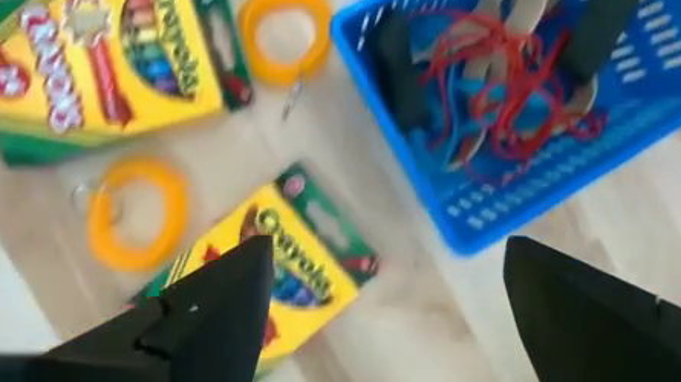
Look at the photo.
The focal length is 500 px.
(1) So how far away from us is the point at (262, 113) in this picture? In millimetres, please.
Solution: about 248 millimetres
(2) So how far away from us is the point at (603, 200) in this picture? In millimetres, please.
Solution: about 273 millimetres
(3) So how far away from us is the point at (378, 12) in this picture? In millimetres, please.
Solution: about 204 millimetres
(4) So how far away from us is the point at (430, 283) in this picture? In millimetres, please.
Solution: about 263 millimetres
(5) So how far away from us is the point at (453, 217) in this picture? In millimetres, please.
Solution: about 231 millimetres
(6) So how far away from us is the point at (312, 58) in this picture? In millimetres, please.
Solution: about 248 millimetres
